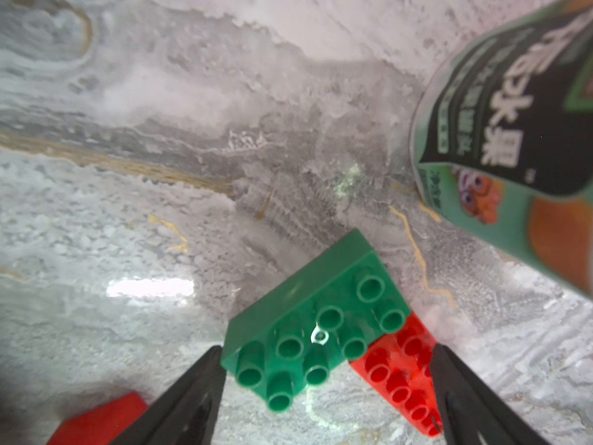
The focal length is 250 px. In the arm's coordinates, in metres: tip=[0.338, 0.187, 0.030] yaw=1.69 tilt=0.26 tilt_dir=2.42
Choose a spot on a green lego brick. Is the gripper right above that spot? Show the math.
Green lego brick: pixel (316, 327)
Where the gripper would land: (327, 360)
Error right in the image ≈ -0.005 m
Error up in the image ≈ 0.017 m
Image right, in the arm's axes = (cos(yaw), sin(yaw)) = (cos(1.69), sin(1.69)) = (-0.119, 0.993)
Image up, in the arm's axes = (-sin(yaw), cos(yaw)) = (-0.993, -0.119)
Move = error right × image right + error up × image up = -0.005 × (-0.119, 0.993) + 0.017 × (-0.993, -0.119) = (-0.016, -0.007) m
Target = tip + move = (0.338, 0.187) + (-0.016, -0.007) = (0.322, 0.180) m
Distance to move = √((-0.016)² + (-0.007)²) = 0.017 m
Lined up (within 0.02 m)? 0.017 < 0.02, so yes
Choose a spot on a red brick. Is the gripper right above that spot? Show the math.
Red brick: pixel (397, 370)
Where the gripper would land: (327, 360)
Error right in the image ≈ 0.034 m
Error up in the image ≈ -0.018 m
Image right, in the arm's axes = (cos(yaw), sin(yaw)) = (cos(1.69), sin(1.69)) = (-0.119, 0.993)
Image up, in the arm's axes = (-sin(yaw), cos(yaw)) = (-0.993, -0.119)
Move = error right × image right + error up × image up = 0.034 × (-0.119, 0.993) + (-0.018) × (-0.993, -0.119) = (0.014, 0.036) m
Target = tip + move = (0.338, 0.187) + (0.014, 0.036) = (0.352, 0.223) m
Distance to move = √(0.014² + 0.036²) = 0.039 m
Lined up (within 0.02 m)? 0.039 ≥ 0.02, so no
